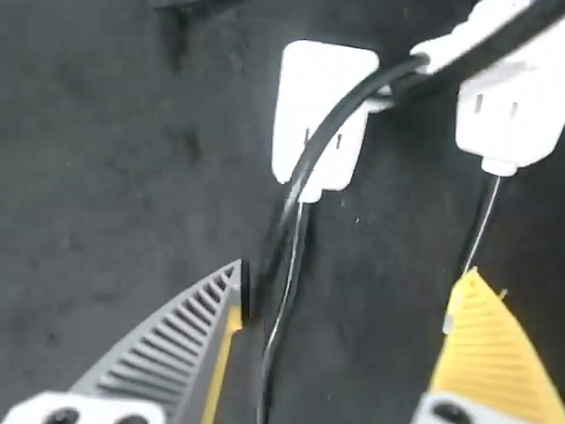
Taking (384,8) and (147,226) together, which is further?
(147,226)

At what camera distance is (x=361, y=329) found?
20.0 centimetres

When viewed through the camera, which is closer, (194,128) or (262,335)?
(194,128)

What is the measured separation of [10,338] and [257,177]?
0.517ft

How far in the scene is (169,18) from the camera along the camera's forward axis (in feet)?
0.533

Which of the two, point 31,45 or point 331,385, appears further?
point 331,385

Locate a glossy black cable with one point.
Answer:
(302, 176)

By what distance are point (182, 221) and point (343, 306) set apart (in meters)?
0.083

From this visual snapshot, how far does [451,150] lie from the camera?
0.563ft

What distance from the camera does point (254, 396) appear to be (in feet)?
0.709

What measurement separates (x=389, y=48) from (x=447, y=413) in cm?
13.0

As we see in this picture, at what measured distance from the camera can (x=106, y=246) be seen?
19.5 centimetres

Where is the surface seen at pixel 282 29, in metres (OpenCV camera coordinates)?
(0.000, -0.070, 0.161)

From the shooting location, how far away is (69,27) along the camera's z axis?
16.6cm

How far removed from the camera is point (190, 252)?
7.61 inches

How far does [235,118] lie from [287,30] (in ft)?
0.129

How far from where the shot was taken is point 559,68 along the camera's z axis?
0.128m

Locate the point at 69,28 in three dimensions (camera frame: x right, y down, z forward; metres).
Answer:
(-0.085, -0.073, 0.166)
